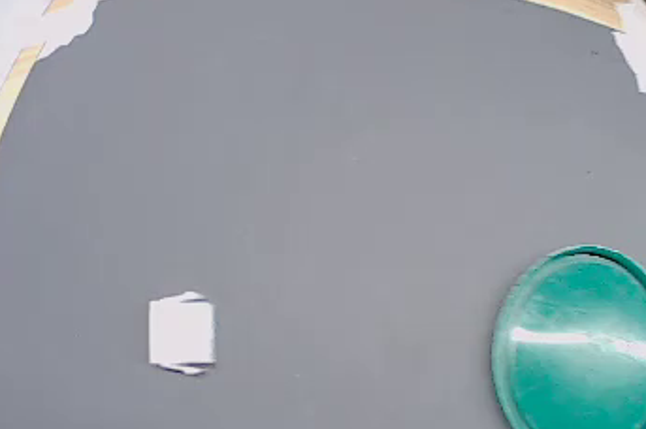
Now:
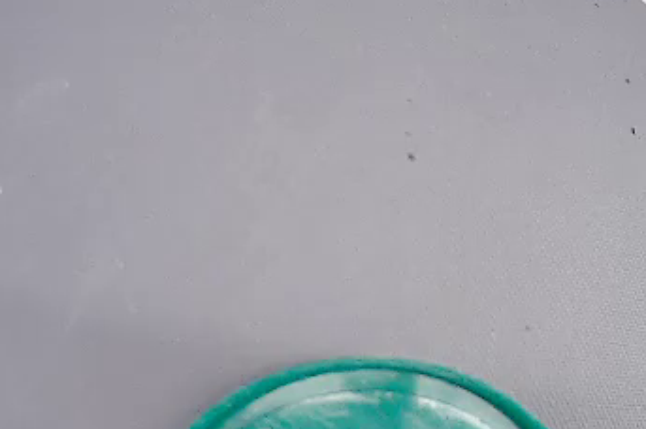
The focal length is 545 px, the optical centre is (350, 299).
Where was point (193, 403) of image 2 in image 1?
[515, 274]
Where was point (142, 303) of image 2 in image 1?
[486, 227]
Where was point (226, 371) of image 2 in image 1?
[531, 258]
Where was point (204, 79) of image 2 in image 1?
[498, 125]
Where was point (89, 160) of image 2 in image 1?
[439, 154]
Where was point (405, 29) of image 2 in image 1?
[579, 116]
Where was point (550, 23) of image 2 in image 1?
[632, 115]
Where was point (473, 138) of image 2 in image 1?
[610, 167]
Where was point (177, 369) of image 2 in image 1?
[507, 258]
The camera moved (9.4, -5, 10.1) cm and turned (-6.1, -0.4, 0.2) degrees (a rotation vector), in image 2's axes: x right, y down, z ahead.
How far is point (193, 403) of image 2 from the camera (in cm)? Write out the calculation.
Same point in image 1: (515, 274)
Lens distortion: too large to triangulate
Depth ≈ 9.4 cm
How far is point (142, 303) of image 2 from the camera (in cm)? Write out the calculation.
Same point in image 1: (486, 227)
Lens distortion: too large to triangulate
Depth ≈ 9.6 cm
